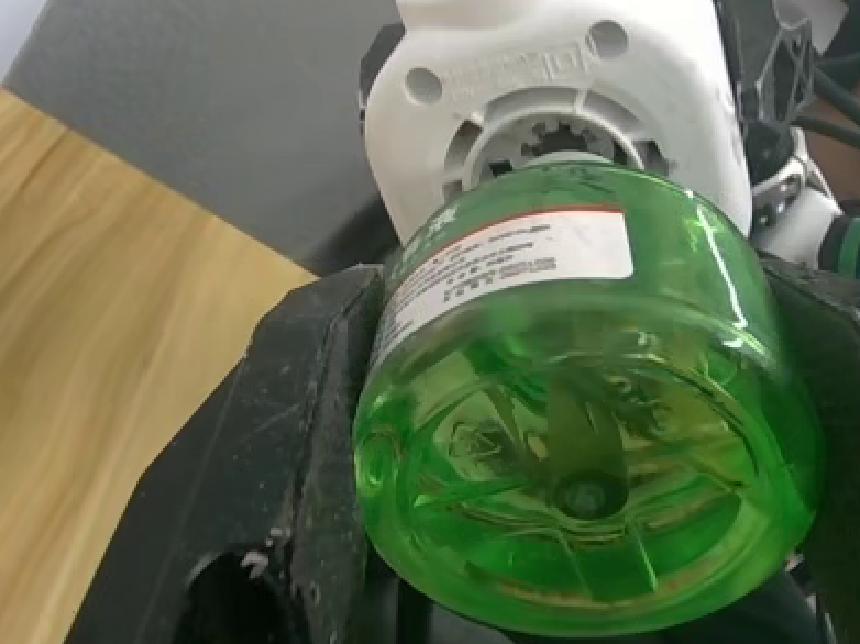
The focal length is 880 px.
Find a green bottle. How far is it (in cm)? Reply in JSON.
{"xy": [588, 434], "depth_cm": 7.6}
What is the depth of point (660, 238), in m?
0.081
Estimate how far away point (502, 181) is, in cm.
9.3
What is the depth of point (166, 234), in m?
0.531
